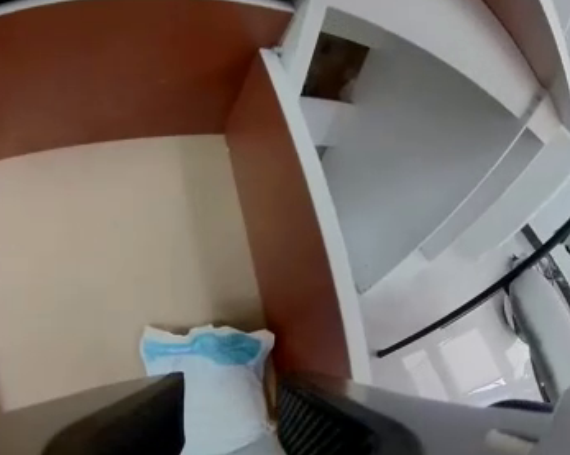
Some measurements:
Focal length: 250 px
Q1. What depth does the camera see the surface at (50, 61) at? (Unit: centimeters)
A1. 9.3

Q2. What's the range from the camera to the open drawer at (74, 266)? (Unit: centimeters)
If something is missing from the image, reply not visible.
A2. 13.9

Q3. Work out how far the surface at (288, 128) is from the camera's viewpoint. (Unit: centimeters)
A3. 13.5

